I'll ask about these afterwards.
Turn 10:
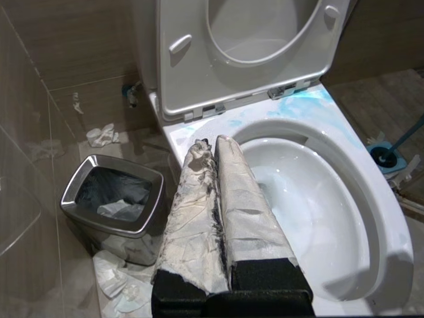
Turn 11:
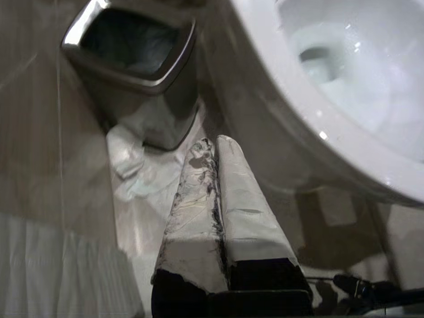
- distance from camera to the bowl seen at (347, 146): 414 millimetres.
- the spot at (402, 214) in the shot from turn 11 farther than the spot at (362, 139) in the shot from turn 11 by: 312 millimetres.
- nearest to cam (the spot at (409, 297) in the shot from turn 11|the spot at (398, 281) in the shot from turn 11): The spot at (409, 297) in the shot from turn 11.
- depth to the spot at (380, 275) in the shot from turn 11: 676 millimetres.
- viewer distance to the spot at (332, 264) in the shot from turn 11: 680 millimetres.
